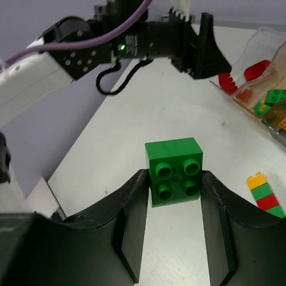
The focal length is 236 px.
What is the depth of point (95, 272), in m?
0.061
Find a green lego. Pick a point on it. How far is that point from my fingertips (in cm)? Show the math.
Where the fingertips would meet: at (174, 175), depth ≈ 14.9 cm
Green lego: at (174, 172), depth ≈ 13.5 cm
Forward = object depth - fingertip depth = 13.5 - 14.9 = -1.4 cm
Right of the fingertips ≈ 0.0 cm
Down from the fingertips ≈ -0.4 cm
Distance = sqrt(forward^2 + right^2 + down^2) = sqrt((-1.4)^2 + 0.0^2 + (-0.4)^2) = 1.5 cm
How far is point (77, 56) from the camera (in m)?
0.312
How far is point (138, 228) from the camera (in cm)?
11.0
